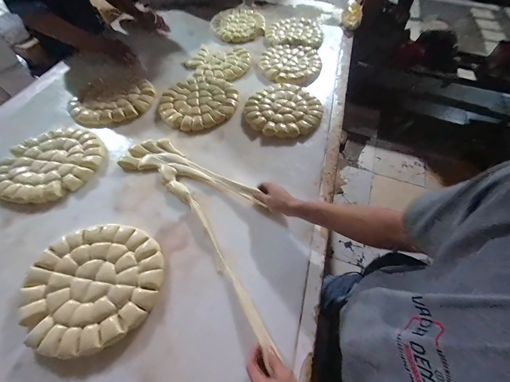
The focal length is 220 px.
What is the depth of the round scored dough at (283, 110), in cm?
79.9
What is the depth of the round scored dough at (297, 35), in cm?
108.1
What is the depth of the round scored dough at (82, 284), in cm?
48.6
